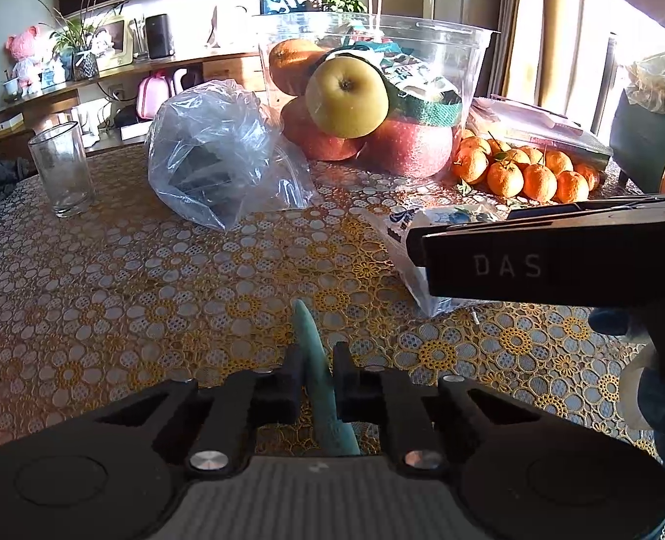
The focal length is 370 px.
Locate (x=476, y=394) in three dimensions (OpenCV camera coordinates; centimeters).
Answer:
(3.7, 3.2, 8.5)

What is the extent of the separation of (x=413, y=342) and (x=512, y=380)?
56mm

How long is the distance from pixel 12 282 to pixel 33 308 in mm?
50

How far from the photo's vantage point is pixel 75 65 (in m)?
1.088

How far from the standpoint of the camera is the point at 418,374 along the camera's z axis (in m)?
0.166

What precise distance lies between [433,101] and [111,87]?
171.4cm

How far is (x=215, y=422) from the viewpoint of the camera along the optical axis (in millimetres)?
70

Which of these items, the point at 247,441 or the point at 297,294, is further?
the point at 297,294

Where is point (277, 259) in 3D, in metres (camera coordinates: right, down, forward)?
(-0.035, -0.007, 0.230)

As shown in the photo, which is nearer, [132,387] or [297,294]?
[132,387]

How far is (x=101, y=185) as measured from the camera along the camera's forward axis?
31.5cm

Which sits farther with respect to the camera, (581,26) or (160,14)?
(160,14)

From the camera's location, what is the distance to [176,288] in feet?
0.678

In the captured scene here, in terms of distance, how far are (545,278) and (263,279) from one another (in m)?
0.165

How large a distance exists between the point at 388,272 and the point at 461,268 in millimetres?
123

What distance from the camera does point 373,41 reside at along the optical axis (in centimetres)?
28.0

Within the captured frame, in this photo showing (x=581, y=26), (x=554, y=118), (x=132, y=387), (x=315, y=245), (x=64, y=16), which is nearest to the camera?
(x=132, y=387)

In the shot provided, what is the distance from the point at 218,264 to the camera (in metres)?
0.224

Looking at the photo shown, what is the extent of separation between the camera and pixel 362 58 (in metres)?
0.262

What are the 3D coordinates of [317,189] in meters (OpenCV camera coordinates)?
(-0.012, -0.067, 0.301)

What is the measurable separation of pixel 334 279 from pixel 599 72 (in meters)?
1.529

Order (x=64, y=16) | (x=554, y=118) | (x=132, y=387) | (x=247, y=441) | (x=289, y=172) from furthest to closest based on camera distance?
(x=64, y=16) > (x=554, y=118) > (x=289, y=172) > (x=132, y=387) > (x=247, y=441)

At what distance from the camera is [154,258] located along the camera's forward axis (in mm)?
229
